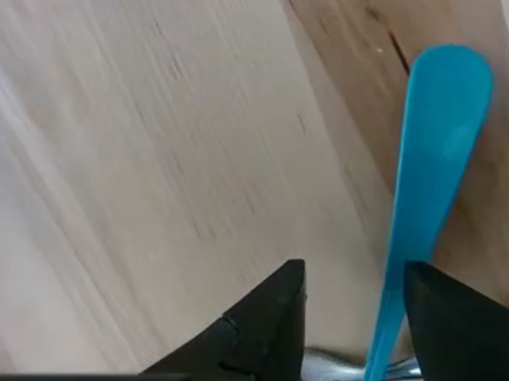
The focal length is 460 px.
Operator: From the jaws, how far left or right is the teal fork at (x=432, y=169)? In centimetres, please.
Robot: 1.4cm right
